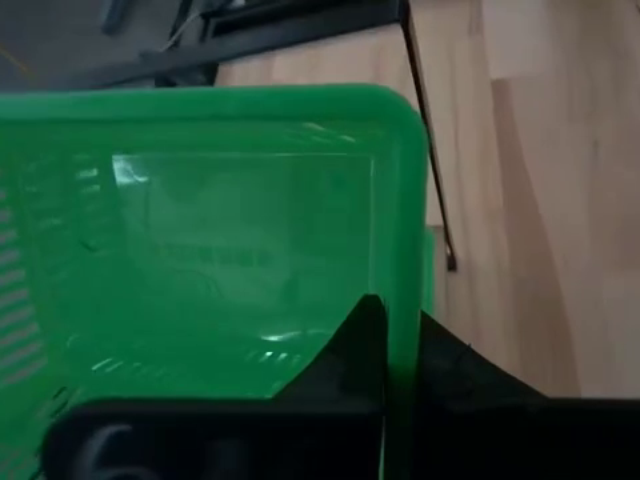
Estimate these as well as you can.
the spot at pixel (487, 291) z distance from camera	24.7 centimetres.
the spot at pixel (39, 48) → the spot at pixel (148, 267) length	303.0 centimetres.
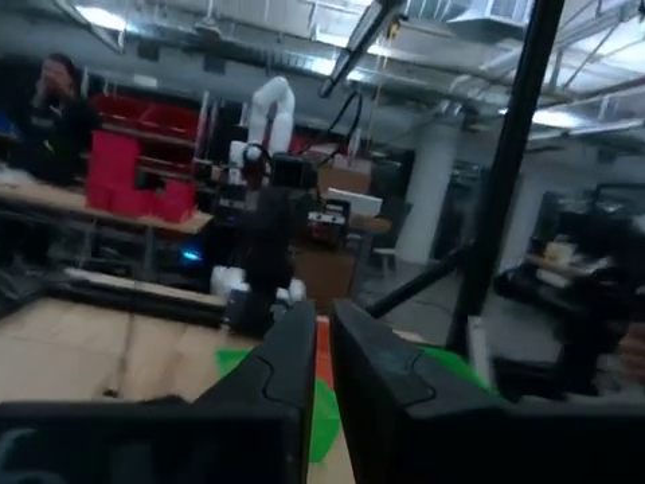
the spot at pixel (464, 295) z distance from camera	78.1 centimetres.
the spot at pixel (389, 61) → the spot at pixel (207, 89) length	193.5 centimetres.
